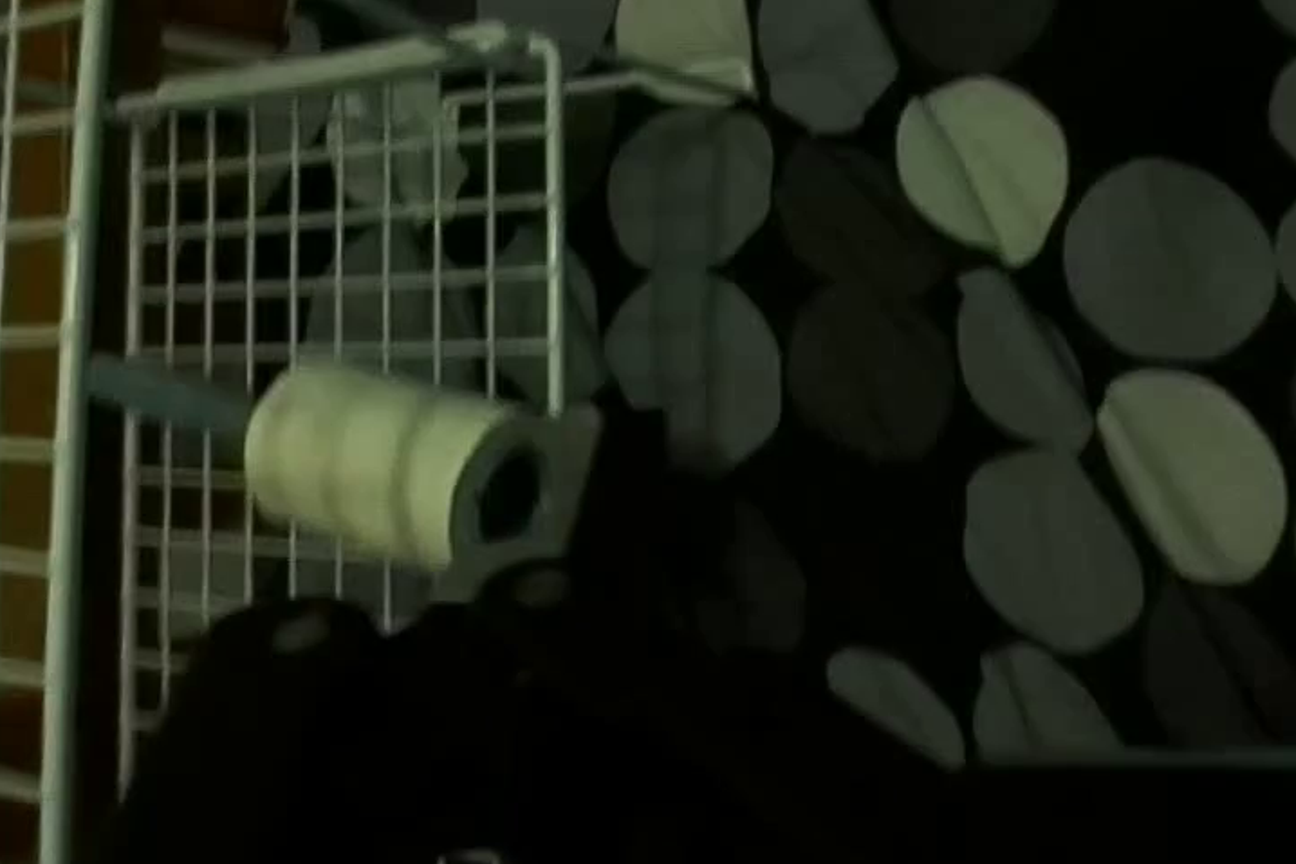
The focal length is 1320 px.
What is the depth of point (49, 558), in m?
0.345
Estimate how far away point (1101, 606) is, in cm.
53.1
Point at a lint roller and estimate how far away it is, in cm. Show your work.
Position in the image: (430, 473)
Endpoints: (316, 529), (349, 366)
Size in the image = √((349 − 316)² + (529 − 366)²) = 166 px
Physical size ≈ 5.9 cm
Distance = focal length × physical size ÷ size in the image = 1320 × 5.9 ÷ 166 = 46.9 cm
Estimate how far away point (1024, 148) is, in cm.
55.0
